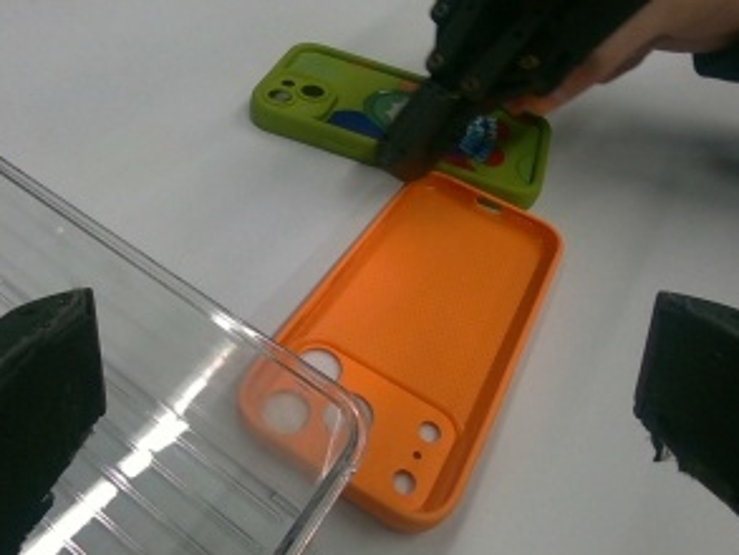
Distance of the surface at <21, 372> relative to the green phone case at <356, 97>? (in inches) 10.0
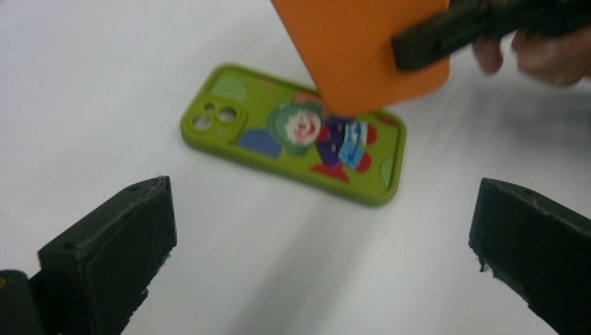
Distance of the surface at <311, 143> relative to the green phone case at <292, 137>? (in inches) 0.5
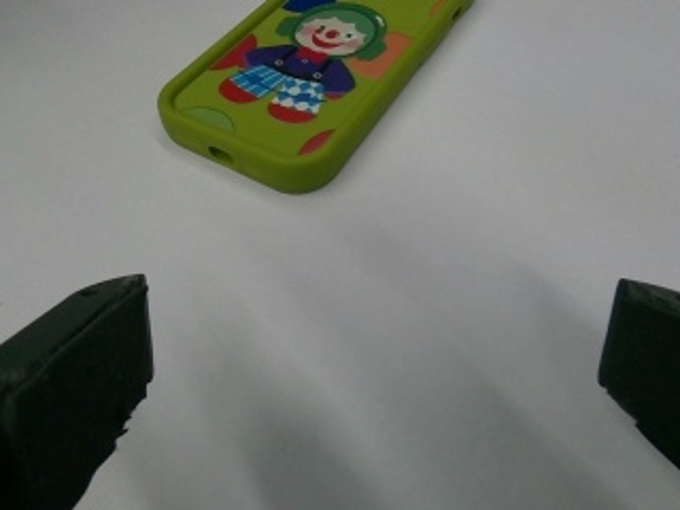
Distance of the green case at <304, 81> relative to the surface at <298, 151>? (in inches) 1.4
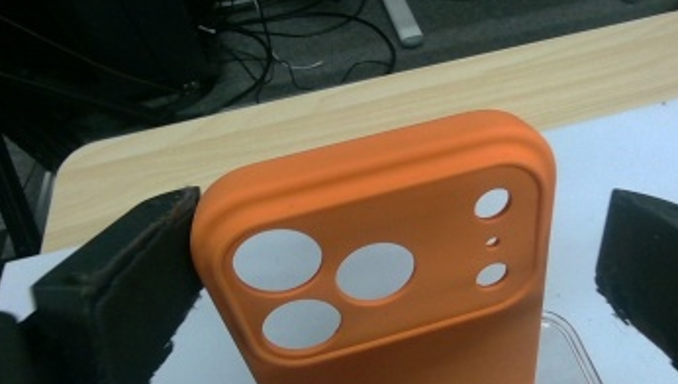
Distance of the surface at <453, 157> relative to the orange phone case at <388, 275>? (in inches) 6.1
